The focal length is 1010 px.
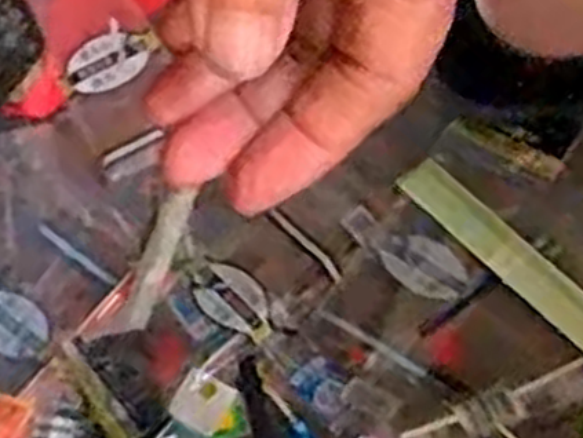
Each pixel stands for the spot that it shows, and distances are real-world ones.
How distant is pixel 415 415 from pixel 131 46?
0.258 meters

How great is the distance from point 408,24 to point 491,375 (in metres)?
0.330

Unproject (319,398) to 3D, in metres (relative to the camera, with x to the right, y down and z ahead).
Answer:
(0.013, 0.088, 0.490)

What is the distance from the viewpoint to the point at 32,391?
50.7cm

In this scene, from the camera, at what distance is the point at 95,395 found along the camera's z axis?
1.593 feet

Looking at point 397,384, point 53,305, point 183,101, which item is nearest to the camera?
point 183,101

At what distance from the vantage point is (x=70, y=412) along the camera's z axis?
0.496 metres

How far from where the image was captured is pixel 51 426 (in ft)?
1.623

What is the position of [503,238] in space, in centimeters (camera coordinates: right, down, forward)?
(11.1, 1.0, 52.2)

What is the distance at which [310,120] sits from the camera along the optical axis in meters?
0.199

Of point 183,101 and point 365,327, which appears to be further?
point 365,327

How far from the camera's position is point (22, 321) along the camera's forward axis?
53.3 cm

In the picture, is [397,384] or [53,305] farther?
[53,305]

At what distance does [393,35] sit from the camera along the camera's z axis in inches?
7.47

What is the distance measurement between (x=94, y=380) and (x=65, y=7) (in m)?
0.217

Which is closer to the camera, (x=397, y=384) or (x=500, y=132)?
(x=397, y=384)

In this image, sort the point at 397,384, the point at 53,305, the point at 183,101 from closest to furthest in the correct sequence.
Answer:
the point at 183,101 → the point at 397,384 → the point at 53,305

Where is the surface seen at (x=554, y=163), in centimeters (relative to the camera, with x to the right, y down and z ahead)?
(14.3, -3.0, 54.5)

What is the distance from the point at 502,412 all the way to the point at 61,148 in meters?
0.285

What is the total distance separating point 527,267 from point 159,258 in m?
0.190

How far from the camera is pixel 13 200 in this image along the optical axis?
0.572 metres

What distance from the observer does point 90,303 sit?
1.768 feet

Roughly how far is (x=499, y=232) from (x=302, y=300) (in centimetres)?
10.9
